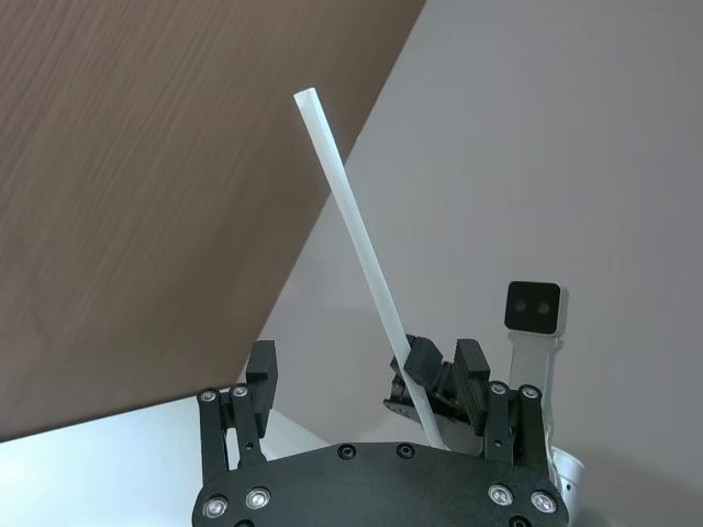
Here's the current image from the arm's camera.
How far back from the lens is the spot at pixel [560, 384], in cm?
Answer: Approximately 64 cm.
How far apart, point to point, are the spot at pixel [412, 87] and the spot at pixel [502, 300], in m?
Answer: Approximately 0.43 m.
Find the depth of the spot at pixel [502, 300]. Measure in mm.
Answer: Approximately 728 mm.
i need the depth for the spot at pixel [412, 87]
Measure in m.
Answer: Approximately 0.82 m.
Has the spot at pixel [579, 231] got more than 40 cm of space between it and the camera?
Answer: Yes.
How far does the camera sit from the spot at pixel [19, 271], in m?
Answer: Approximately 0.36 m.
